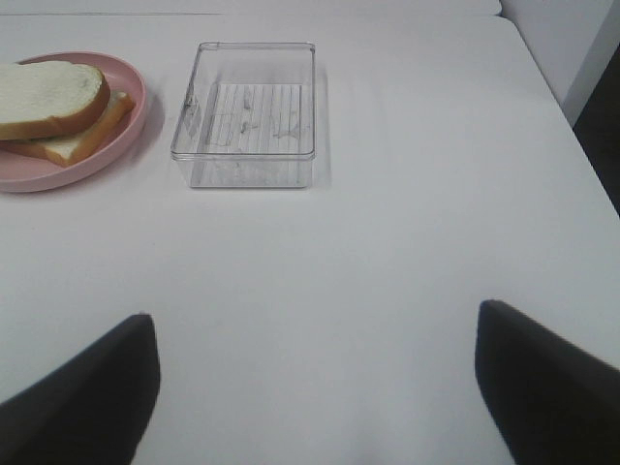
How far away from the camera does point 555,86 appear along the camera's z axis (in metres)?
0.562

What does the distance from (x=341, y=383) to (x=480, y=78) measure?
41.0 cm

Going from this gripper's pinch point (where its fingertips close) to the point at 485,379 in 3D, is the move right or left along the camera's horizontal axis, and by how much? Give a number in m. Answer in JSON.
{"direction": "right", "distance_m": 0.041}

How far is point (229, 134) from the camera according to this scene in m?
0.524

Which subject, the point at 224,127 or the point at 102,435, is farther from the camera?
the point at 224,127

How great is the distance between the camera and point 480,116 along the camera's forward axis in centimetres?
54.0

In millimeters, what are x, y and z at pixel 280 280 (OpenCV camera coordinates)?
(-25, 55, 407)

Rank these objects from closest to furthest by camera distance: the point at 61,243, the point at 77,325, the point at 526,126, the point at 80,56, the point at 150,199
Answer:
the point at 77,325 < the point at 61,243 < the point at 150,199 < the point at 526,126 < the point at 80,56

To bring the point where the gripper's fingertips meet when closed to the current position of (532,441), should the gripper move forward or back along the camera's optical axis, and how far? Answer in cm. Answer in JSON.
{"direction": "back", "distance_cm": 2.4}

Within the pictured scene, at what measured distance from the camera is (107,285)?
1.328ft

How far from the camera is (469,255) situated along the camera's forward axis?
0.422 metres

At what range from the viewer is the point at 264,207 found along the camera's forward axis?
458 millimetres

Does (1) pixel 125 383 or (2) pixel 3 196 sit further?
(2) pixel 3 196

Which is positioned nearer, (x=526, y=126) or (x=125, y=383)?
(x=125, y=383)

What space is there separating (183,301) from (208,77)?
0.973ft

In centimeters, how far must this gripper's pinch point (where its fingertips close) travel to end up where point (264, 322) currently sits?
26.9

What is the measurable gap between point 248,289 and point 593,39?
41.7 cm

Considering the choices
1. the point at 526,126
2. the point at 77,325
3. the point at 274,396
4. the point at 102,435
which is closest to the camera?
the point at 102,435

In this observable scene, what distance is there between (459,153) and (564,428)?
1.460ft

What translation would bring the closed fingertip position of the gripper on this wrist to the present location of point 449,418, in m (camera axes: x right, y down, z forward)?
(0.096, 0.108, 0.215)

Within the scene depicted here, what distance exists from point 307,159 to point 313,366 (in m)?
0.179

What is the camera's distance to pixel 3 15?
68.3cm

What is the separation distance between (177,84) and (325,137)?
197mm

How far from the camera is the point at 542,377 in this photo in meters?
0.091

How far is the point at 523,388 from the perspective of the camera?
98 mm

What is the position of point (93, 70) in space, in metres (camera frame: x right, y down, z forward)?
(-0.225, -0.151, 0.508)

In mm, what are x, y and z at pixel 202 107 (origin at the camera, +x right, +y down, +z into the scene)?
(-119, -121, 543)
